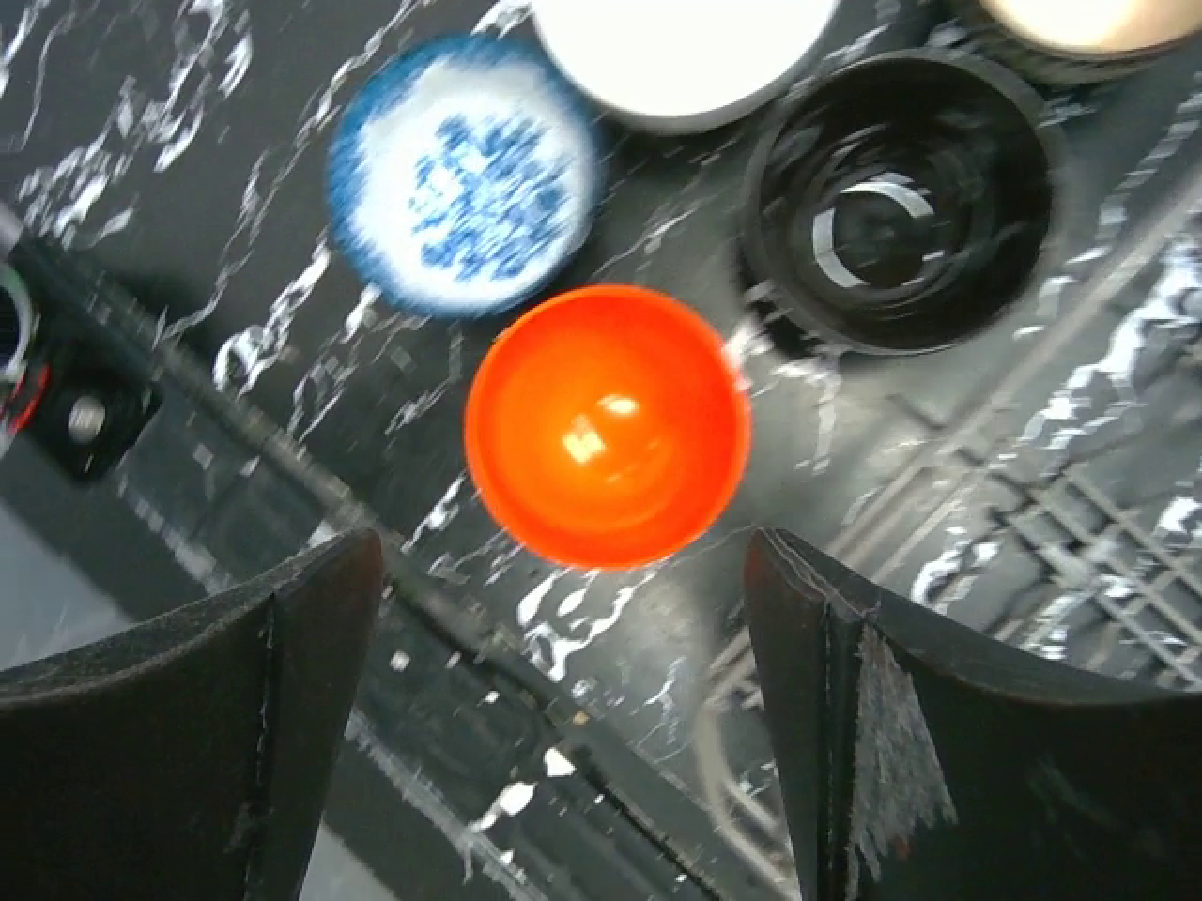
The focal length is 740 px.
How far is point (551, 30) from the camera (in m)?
0.283
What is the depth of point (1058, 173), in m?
0.262
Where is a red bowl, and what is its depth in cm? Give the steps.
Pixel: (605, 425)
Endpoints: (464, 427), (750, 427)
Size in pixels = 750 - 464 = 286 px
Real size ~ 11.4 cm
Depth = focal length * real size / size in pixels = 740 * 11.4 / 286 = 29.5 cm
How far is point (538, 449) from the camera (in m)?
0.322
